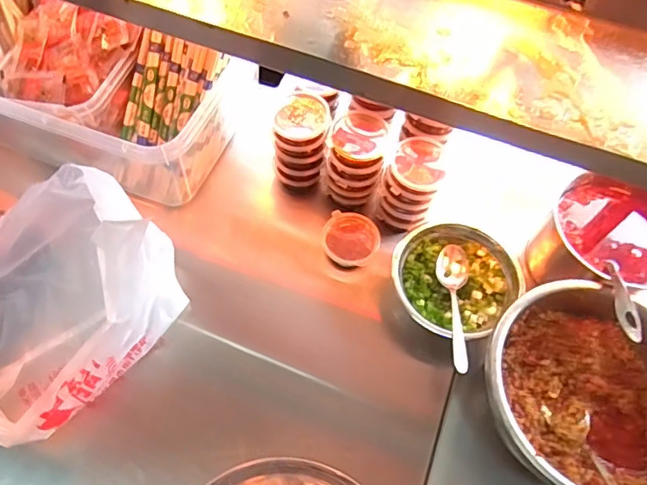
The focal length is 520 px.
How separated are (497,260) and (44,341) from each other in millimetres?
478

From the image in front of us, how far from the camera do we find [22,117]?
517 mm

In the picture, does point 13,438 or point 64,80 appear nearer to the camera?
point 13,438

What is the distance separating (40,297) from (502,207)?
774mm

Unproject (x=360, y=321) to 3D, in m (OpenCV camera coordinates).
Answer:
(0.040, 0.084, 0.555)

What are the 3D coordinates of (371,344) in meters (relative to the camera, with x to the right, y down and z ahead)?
(0.050, 0.108, 0.548)

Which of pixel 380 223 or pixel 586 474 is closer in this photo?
pixel 586 474

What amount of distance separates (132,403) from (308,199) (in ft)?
1.012

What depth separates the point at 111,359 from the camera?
0.476 m

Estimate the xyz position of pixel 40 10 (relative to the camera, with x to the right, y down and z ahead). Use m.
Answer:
(-0.330, -0.270, 0.583)

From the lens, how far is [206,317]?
0.549 metres

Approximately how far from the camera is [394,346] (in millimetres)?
548

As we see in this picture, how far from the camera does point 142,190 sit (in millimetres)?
613

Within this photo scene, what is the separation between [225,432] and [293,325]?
126mm

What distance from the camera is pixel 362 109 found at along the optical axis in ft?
1.855

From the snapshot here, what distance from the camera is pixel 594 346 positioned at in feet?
1.666

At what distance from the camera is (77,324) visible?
52.1cm

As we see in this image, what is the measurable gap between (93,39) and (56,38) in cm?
5.1

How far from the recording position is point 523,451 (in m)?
0.431

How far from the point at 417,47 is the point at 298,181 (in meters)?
0.338

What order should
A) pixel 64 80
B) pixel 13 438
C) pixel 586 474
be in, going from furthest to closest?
1. pixel 64 80
2. pixel 586 474
3. pixel 13 438

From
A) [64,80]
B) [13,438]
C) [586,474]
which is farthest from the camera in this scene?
[64,80]

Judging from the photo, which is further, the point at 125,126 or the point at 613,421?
the point at 125,126
